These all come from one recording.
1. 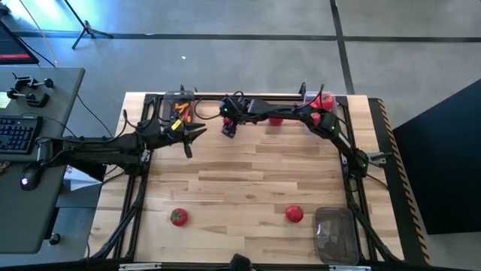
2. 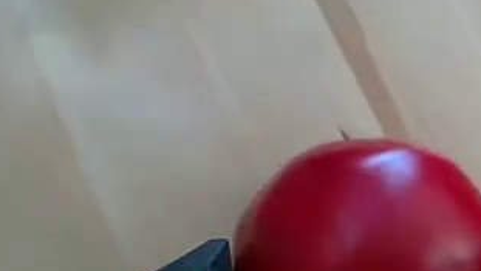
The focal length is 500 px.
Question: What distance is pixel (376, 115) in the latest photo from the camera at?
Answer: approximately 15.8 cm

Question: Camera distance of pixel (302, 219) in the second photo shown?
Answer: approximately 10.2 cm

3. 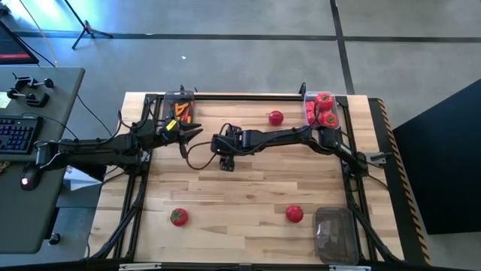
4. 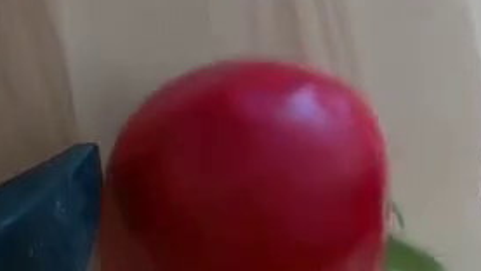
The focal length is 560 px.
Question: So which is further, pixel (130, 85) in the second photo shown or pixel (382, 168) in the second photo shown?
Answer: pixel (130, 85) in the second photo shown

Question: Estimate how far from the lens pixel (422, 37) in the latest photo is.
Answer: approximately 18.5 cm

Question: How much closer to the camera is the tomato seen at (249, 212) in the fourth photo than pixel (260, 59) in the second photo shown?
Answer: 5.5 cm

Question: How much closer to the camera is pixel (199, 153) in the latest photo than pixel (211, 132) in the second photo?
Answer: 4.6 cm

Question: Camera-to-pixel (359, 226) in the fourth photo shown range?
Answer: approximately 11.8 cm

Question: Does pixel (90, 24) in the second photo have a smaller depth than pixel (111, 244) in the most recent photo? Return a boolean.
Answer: false

